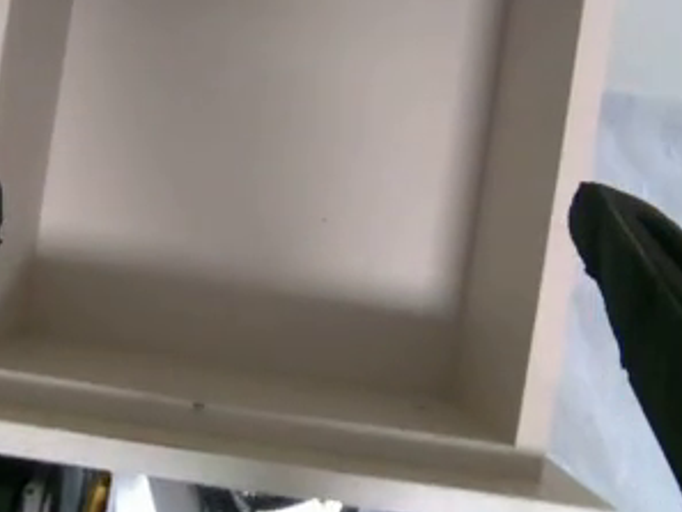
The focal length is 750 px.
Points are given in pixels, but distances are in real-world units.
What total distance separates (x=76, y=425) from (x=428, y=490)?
0.611ft

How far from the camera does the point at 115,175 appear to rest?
538 millimetres

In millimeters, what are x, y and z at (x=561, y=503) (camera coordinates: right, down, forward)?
(114, 130, 418)

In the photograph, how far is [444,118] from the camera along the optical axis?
58.6cm

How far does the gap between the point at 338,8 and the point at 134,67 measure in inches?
6.36

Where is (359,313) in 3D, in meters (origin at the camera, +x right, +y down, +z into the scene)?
(0.012, 0.043, 0.569)

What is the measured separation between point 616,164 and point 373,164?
0.509 metres

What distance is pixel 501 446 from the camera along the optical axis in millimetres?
433

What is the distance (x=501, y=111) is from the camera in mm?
561

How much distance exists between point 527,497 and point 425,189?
0.817ft

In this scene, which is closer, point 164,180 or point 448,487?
point 448,487

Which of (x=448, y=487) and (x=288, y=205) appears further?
(x=288, y=205)

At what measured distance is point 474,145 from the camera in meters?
0.587

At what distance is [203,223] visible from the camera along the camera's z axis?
554 millimetres

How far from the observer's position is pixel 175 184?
552 millimetres

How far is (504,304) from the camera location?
499 mm

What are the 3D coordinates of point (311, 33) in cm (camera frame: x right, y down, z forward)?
(-2.3, -17.0, 56.6)

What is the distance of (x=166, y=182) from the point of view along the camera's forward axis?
1.801ft

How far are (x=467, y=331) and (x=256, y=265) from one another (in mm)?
160

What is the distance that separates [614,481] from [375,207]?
614 millimetres

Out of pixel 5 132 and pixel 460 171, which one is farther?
pixel 460 171
